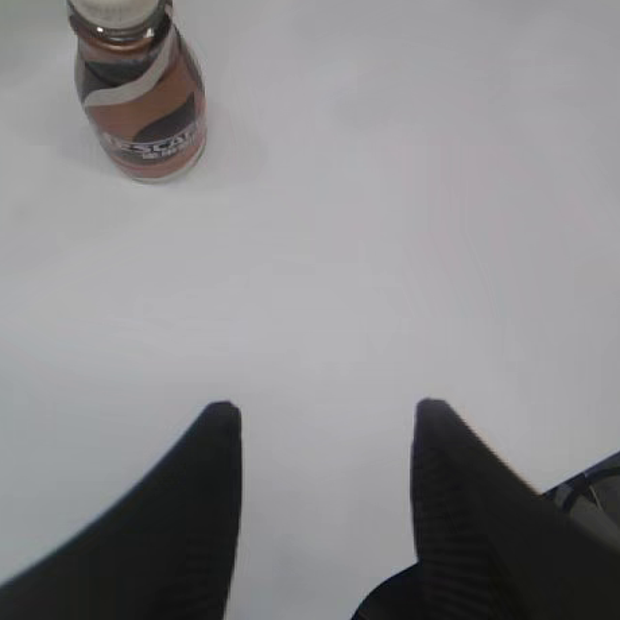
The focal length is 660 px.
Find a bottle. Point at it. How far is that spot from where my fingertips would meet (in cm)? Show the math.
Where the fingertips would meet: at (328, 449), depth ≈ 12.0 cm
Bottle: at (140, 88), depth ≈ 27.8 cm
Ahead = object depth - fingertip depth = 27.8 - 12.0 = 15.8 cm
Right of the fingertips ≈ -7.5 cm
Down from the fingertips ≈ -10.9 cm
Distance = √(ahead² + right² + down²) = √(15.8² + (-7.5)² + (-10.9)²) = 20.6 cm
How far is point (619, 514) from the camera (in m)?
1.106
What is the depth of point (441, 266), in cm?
39.4
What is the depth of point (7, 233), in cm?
36.2
